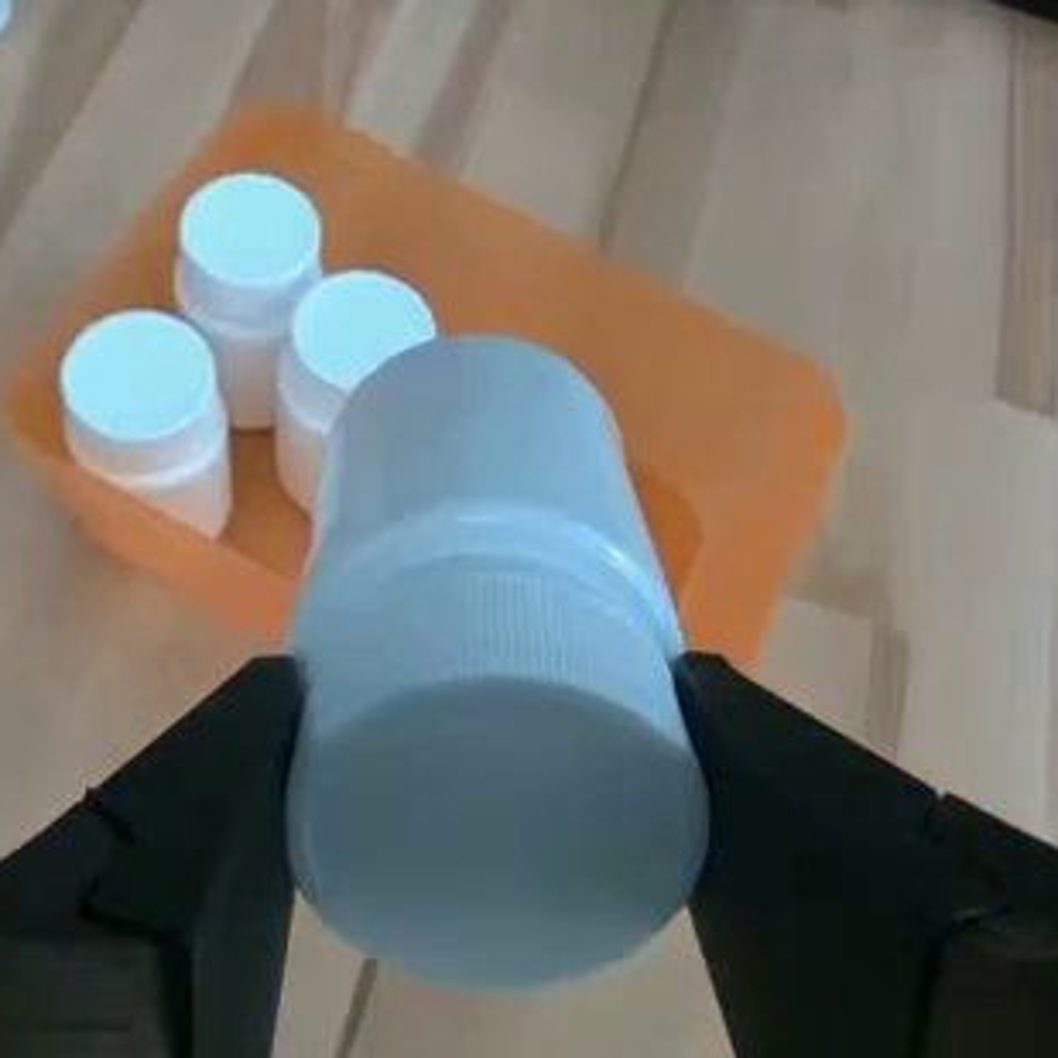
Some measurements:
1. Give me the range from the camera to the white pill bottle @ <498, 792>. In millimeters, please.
90
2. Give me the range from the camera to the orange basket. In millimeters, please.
314
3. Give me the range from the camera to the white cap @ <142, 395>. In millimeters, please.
257
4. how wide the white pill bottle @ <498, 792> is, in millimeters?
33
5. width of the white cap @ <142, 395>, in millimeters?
34
